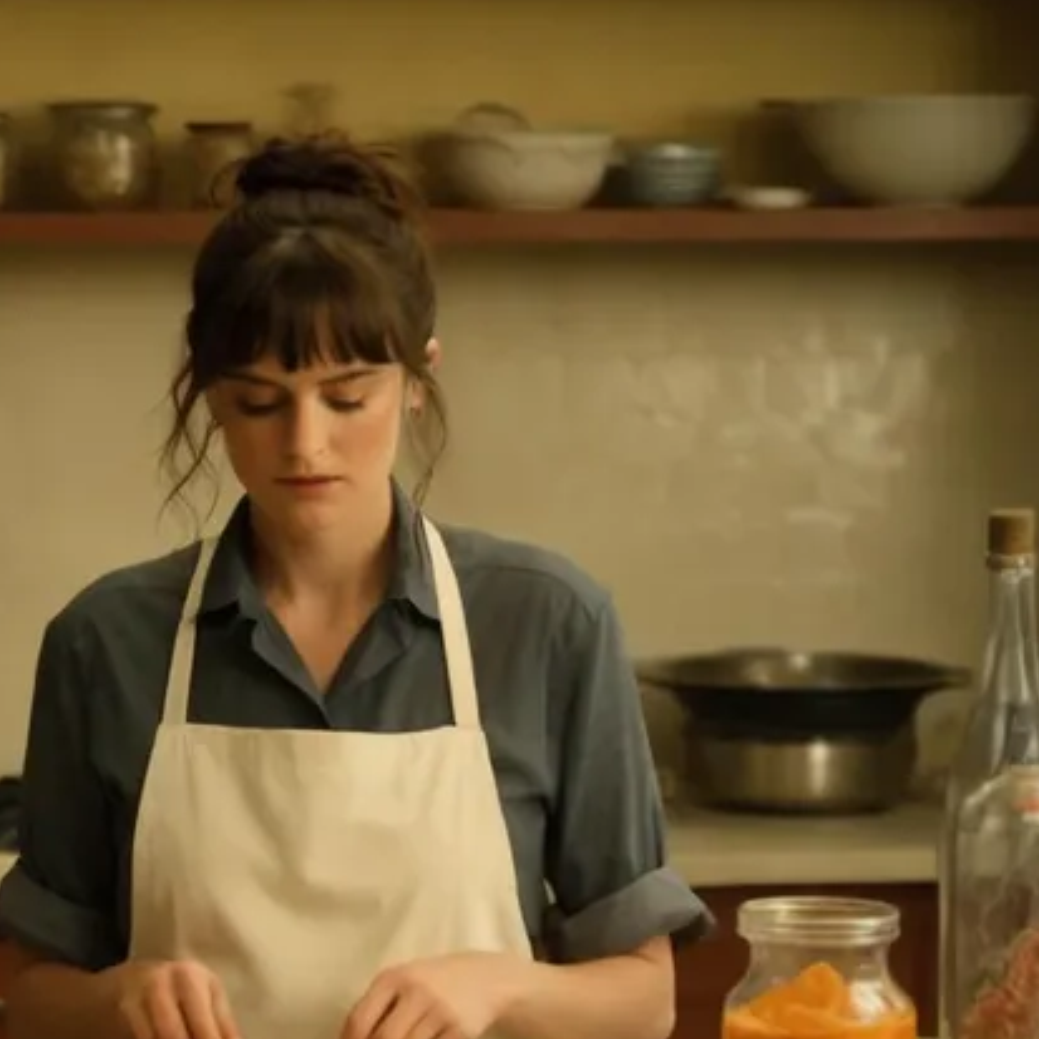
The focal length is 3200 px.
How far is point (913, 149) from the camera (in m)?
4.45
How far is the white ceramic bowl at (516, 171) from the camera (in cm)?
441.8
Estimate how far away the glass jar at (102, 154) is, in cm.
443.8
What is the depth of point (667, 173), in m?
4.45
